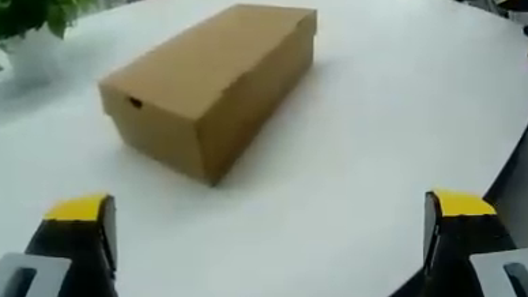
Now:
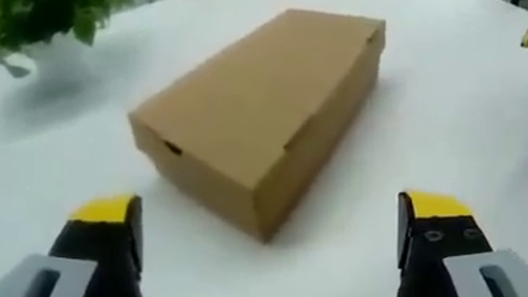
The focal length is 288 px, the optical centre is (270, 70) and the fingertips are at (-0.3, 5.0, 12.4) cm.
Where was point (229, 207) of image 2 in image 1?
[179, 155]
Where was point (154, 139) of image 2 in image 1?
[119, 99]
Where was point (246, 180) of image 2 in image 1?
[190, 114]
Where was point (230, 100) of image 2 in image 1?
[181, 65]
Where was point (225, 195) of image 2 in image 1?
[175, 143]
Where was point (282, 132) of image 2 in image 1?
[221, 83]
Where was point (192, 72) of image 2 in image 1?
[151, 51]
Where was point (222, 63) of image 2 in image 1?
[177, 42]
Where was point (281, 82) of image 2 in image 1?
[223, 52]
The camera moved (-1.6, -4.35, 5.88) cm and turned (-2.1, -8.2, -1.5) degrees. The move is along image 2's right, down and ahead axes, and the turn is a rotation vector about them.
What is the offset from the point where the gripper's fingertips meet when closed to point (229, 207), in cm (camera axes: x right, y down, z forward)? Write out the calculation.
In image 1: (179, 155)
Lens distortion: too large to triangulate
Depth ≈ 20.8 cm
Right of the camera ≈ -3.3 cm
Down from the camera ≈ 10.8 cm
Offset = (right, down, depth) - fingertips = (-3.3, 10.8, 20.8) - (-0.3, 5.0, 12.4) = (-3.0, 5.8, 8.4) cm
Between the fingers? no
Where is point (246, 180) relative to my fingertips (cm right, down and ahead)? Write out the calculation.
In image 1: (190, 114)
Lens distortion: small
Corrected for the turn = (190, 114) rotated by (2.1, 8.2, 1.5) degrees = (232, 101)
Shift in y = 101 - 180 = -79 px
Pixels from centre = 101 - 70 = 31 px
Depth = (focal length * move down - pixels from centre * move ahead) / shift = (288 * (-4.35) - 31 * 5.88) / (-79) = (-1252.8 - 182.28) / (-79) = -1435.08 / (-79) = 18.2 cm
Right of the camera ≈ -1.6 cm
Down from the camera ≈ 7.3 cm
Offset = (right, down, depth) - fingertips = (-1.6, 7.3, 18.2) - (-0.3, 5.0, 12.4) = (-1.3, 2.3, 5.8) cm
Between the fingers? no
